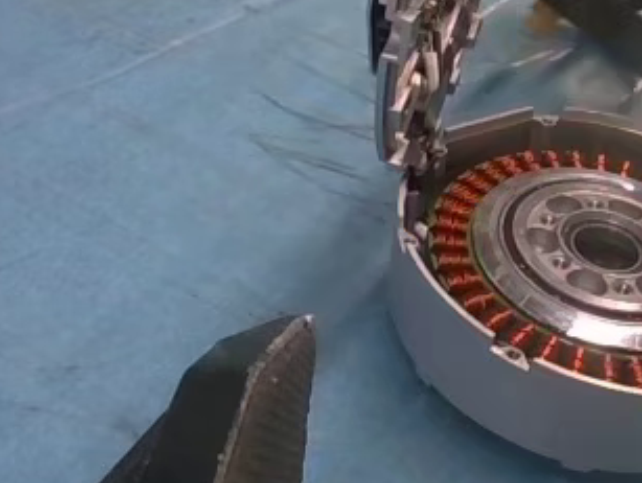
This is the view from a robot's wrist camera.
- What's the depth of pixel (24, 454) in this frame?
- Approx. 161 mm
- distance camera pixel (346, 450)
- Approx. 162 mm
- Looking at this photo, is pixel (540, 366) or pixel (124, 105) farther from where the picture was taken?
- Pixel (124, 105)
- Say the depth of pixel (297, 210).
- Approx. 219 mm
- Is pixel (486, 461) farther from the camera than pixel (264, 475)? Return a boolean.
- True
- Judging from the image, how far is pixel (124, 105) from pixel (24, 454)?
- Approx. 121 mm
